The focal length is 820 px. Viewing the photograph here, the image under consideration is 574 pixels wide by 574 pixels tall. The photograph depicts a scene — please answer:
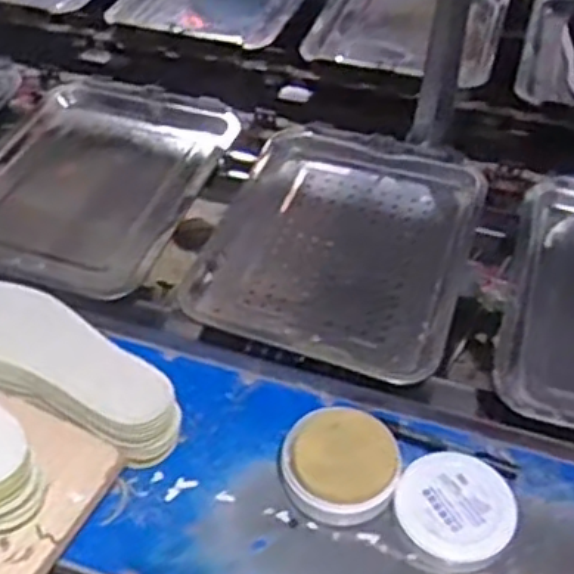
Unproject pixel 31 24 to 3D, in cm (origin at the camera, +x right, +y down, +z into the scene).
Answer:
(-40.2, -41.2, 130.8)

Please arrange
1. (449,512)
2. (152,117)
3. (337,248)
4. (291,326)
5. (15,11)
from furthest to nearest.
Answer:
(15,11) → (152,117) → (337,248) → (291,326) → (449,512)

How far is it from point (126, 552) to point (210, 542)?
7.1 cm

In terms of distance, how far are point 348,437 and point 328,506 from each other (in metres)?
0.063

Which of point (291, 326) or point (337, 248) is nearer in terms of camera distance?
point (291, 326)

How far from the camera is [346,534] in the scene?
0.704 m

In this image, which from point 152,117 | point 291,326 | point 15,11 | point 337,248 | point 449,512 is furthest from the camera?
point 15,11

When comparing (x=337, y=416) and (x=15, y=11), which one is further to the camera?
(x=15, y=11)

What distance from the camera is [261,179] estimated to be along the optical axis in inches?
40.49

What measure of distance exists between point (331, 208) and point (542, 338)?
30.5 centimetres

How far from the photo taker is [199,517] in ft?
2.339

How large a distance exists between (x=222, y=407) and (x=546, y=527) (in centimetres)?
31.5

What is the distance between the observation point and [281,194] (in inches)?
39.64

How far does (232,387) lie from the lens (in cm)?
82.0

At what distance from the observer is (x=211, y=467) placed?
0.747m

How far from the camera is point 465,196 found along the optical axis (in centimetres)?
97.9

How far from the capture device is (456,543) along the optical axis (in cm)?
67.9

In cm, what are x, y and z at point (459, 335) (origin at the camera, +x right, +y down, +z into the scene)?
(35.5, 10.1, 170.2)

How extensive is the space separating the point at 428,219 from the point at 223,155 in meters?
0.291

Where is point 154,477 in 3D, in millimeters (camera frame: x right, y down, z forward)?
(-120, 173, 738)

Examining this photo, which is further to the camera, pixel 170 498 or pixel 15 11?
pixel 15 11

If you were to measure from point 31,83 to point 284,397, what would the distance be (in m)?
0.613

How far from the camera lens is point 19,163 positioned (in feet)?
3.545
